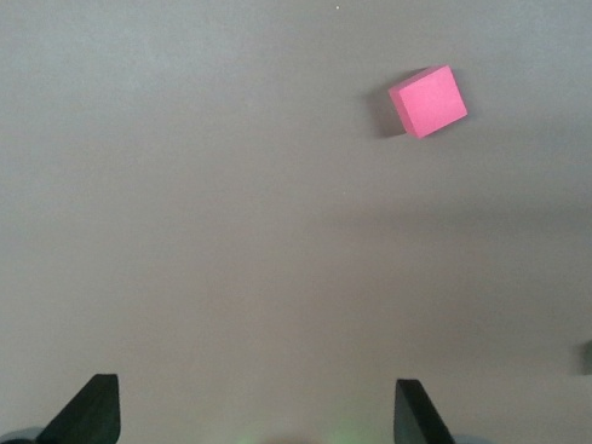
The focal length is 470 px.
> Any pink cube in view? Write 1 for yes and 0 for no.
1
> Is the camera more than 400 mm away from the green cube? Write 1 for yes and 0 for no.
No green cube in this image.
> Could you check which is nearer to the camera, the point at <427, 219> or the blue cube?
Not visible.
